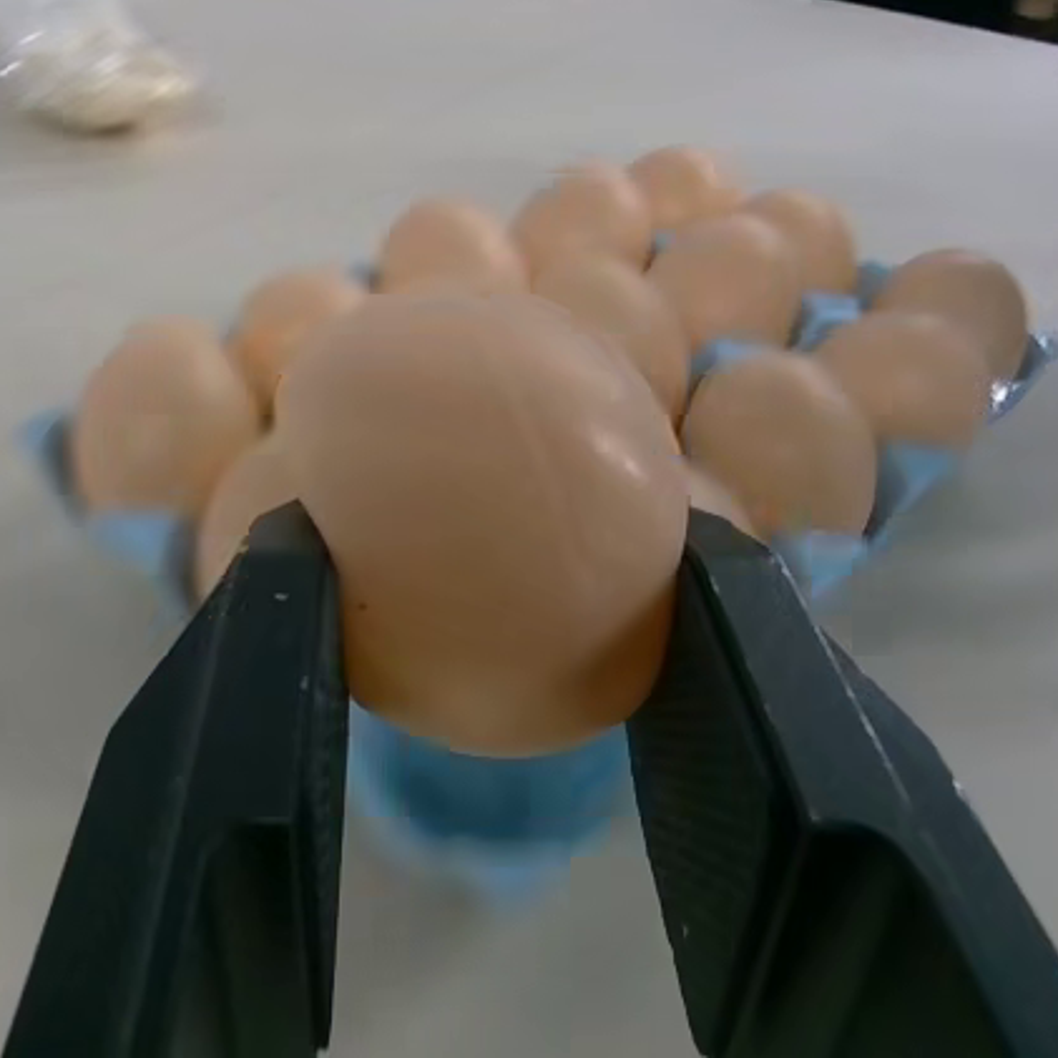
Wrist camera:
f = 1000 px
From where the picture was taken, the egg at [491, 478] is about 7.6 centimetres away.
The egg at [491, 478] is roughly 2.9 centimetres across.
